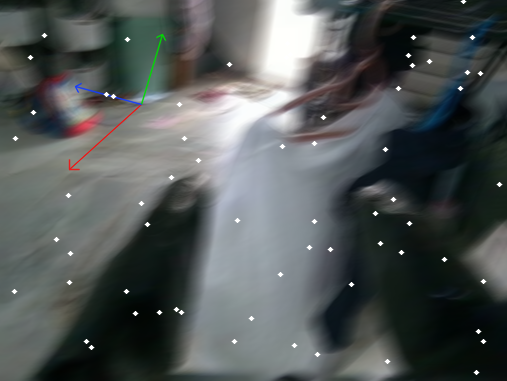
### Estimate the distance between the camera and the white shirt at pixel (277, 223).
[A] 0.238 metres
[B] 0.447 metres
[B] 0.447 metres

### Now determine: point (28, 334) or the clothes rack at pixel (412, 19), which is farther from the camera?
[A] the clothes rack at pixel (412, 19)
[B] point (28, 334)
[B] point (28, 334)

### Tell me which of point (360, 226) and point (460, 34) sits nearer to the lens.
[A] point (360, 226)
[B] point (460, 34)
[A] point (360, 226)

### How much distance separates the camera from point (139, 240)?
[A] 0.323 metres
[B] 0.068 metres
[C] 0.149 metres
[B] 0.068 metres

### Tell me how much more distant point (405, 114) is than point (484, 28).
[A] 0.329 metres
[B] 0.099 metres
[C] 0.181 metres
[B] 0.099 metres

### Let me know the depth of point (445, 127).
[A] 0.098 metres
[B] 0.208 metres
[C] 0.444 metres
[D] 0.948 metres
[C] 0.444 metres

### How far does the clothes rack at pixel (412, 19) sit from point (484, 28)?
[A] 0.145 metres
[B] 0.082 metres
[B] 0.082 metres

